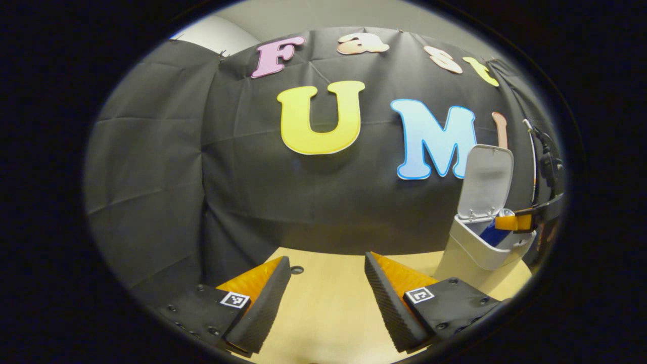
How much greater is the camera distance to the spot at pixel (x=276, y=252) than to the spot at pixel (x=412, y=164), in centimeters?
16.2 cm

camera to the spot at pixel (x=231, y=287) distance pls
Answer in centimeters.
7.7 cm

Hey, which is nearer the camera, the spot at pixel (x=368, y=141) or the spot at pixel (x=331, y=307)?
the spot at pixel (x=331, y=307)

Camera distance of the spot at pixel (x=331, y=112), in centimeters?
55.7 cm

If you measured straight from the spot at pixel (x=368, y=141) to the spot at pixel (x=231, y=287) with a ruler, what would you get, in centimeters?
57.7 cm

What's the range from the camera to the spot at pixel (x=187, y=156), in centimeters?
57.6 cm

what is distance between the spot at pixel (x=276, y=252) and the spot at pixel (x=331, y=112)
Answer in centimeters.
71.1 cm

